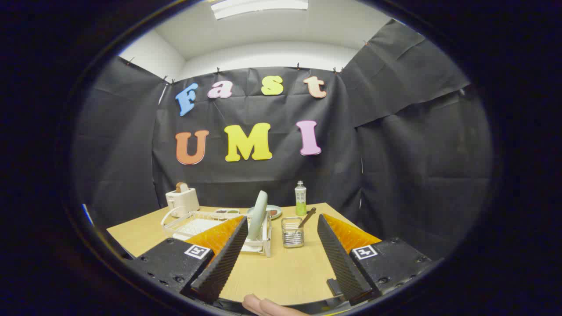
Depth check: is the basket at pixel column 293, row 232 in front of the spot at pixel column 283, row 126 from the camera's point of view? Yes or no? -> yes
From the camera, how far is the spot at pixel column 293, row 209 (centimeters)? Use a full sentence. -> The estimated depth of the spot at pixel column 293, row 209 from the camera is 84.2 centimeters.
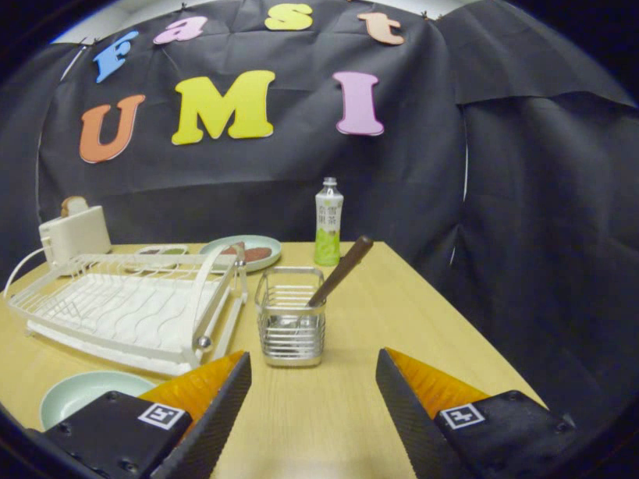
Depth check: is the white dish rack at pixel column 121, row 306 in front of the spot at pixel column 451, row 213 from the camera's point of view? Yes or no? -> yes
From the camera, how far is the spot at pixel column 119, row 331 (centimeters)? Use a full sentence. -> The estimated depth of the spot at pixel column 119, row 331 from the camera is 25.2 centimeters.
